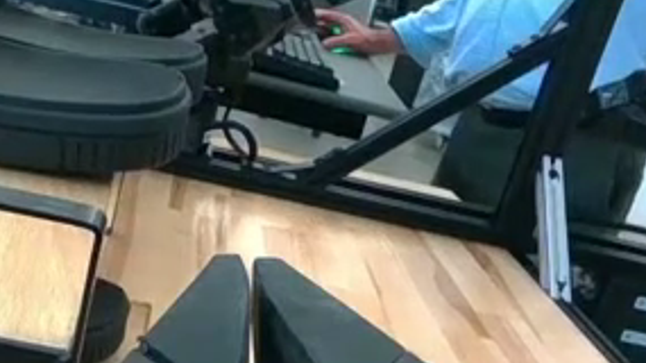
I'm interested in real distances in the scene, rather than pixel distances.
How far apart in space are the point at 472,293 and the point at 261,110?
0.422 metres

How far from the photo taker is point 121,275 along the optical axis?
0.509 m

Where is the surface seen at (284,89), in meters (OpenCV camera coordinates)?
(-0.053, -0.121, 0.969)

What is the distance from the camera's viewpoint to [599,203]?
2.740 feet

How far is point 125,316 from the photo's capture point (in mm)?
430

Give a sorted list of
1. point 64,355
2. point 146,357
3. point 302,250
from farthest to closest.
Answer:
point 302,250
point 64,355
point 146,357

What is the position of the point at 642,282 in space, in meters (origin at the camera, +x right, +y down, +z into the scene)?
(0.333, 0.107, 0.861)

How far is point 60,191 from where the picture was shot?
0.245m

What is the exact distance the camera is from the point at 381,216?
0.760m

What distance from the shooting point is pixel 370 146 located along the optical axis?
2.560 ft

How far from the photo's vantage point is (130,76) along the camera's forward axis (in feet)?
0.977

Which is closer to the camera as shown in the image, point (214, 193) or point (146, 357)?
point (146, 357)

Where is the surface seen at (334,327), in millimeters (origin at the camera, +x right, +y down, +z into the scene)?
(1, 16, 82)

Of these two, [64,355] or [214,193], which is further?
[214,193]

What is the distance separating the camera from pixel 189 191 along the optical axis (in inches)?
26.80

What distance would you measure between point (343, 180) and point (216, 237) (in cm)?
21.4

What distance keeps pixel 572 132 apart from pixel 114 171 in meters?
0.578

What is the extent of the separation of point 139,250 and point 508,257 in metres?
0.378

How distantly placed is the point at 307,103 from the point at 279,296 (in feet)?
2.938

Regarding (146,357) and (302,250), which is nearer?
(146,357)

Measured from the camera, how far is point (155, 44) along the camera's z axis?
14.85 inches

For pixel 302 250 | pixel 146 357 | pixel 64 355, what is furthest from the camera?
pixel 302 250

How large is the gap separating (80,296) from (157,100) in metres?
0.113
